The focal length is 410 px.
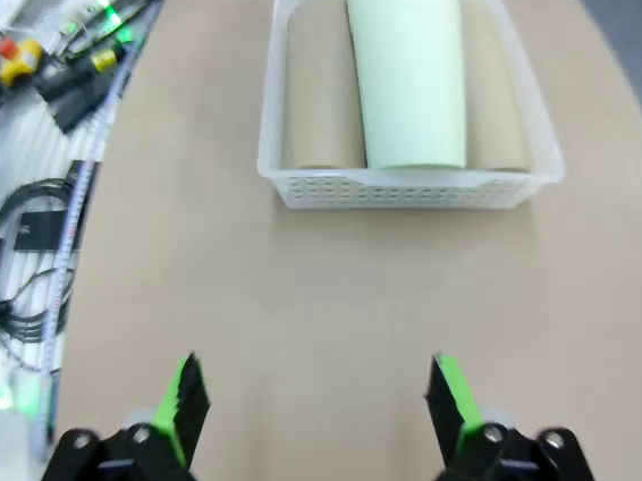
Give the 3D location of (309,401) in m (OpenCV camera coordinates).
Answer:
(-0.008, 0.114, 0.277)

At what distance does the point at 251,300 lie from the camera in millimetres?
308

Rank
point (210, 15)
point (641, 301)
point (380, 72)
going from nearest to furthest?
point (380, 72), point (641, 301), point (210, 15)

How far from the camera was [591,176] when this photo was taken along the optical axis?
1.097 ft

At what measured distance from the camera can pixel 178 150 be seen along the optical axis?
36.5 cm

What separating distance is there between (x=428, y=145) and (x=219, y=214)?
0.599 feet

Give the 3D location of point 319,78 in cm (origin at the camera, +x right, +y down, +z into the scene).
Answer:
(-0.1, -11.6, 28.1)

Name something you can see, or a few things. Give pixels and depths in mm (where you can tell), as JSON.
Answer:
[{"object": "mint cup", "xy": [404, 60], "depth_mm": 240}, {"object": "basket", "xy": [404, 188]}]

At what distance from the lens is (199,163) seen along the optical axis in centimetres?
35.8

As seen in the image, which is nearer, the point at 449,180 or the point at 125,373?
the point at 449,180

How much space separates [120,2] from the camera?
1.978 feet

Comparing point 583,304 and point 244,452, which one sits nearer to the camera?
point 244,452

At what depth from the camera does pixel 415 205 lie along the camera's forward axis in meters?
0.324

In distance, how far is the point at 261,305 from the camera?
12.03 inches

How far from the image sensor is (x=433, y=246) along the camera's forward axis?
1.038 ft

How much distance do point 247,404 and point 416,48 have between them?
0.269 meters

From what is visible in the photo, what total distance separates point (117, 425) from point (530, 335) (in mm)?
330

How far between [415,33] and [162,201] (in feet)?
0.817
